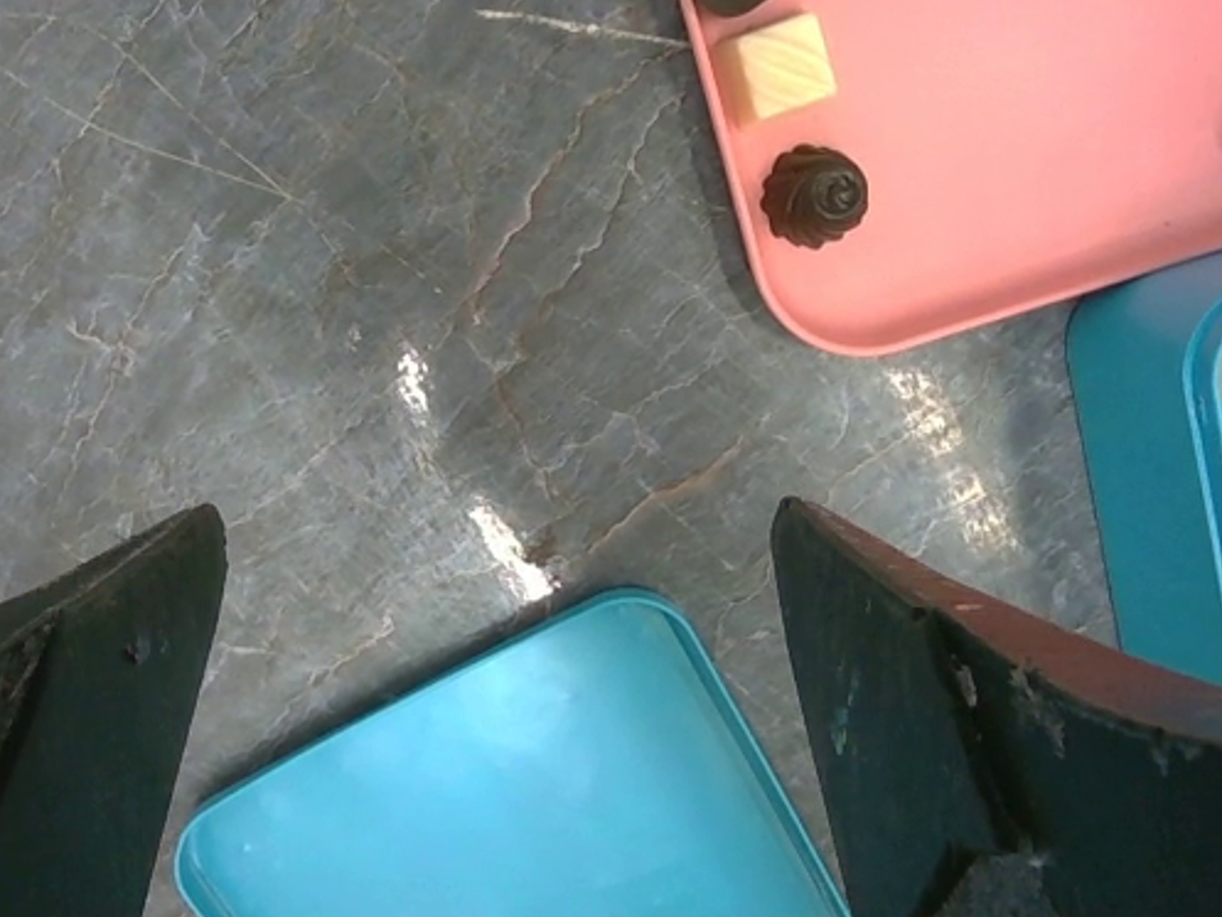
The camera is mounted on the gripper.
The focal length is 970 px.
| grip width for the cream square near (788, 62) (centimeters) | 3 |
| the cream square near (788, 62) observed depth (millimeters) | 260 |
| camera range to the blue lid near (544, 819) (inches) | 12 |
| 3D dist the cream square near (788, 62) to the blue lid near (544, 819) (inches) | 10 |
